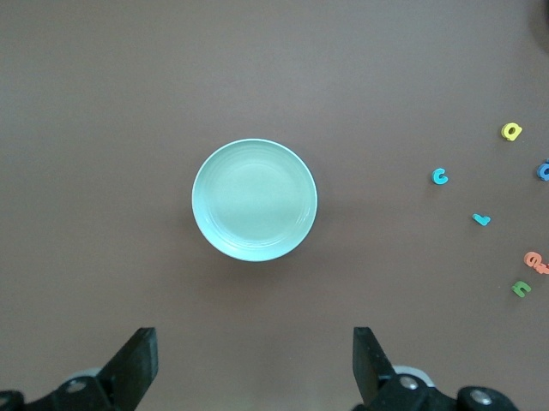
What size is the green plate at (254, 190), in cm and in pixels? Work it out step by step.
Real size ≈ 19.6 cm
Opposite edges: (192, 199), (316, 199)
Size in the image = 316 - 192 = 124 px
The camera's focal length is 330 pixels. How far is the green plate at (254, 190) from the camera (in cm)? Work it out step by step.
Depth = focal length * real size / size in the image = 330 * 19.6 / 124 = 52.2 cm
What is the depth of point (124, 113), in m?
0.519
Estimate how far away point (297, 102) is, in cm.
51.6
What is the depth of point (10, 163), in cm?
53.5
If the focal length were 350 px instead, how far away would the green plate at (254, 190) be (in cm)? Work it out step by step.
Depth = focal length * real size / size in the image = 350 * 19.6 / 124 = 55.3 cm
